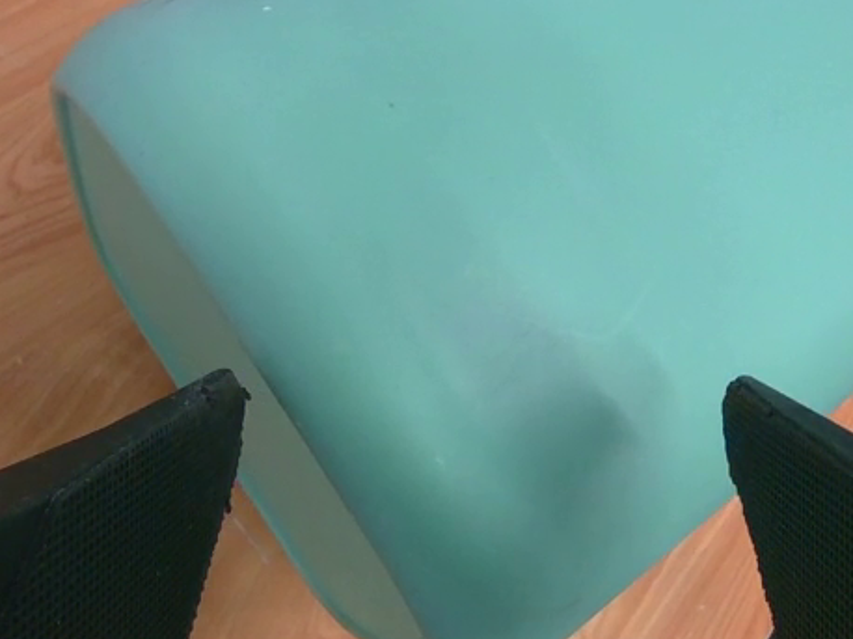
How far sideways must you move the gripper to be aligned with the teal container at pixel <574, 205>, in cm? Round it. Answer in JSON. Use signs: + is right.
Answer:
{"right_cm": 2}
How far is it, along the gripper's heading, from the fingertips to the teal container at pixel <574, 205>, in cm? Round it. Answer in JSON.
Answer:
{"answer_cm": 4}
